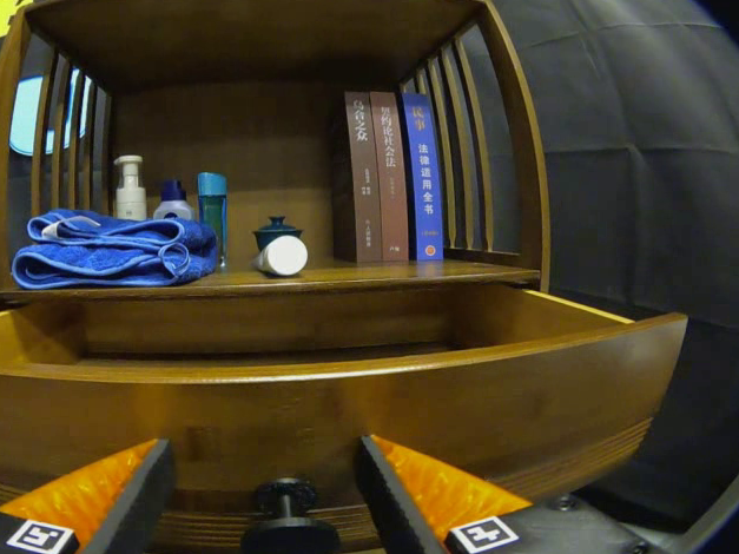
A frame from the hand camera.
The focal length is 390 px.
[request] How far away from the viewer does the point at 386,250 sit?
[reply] The depth is 51.3 cm.
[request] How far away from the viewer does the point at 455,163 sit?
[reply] The depth is 51.8 cm.
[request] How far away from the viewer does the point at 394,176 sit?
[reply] The depth is 50.0 cm.
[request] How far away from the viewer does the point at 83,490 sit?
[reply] The depth is 7.3 cm.
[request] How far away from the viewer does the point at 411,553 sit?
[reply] The depth is 7.3 cm.
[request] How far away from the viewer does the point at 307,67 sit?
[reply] The depth is 54.9 cm.
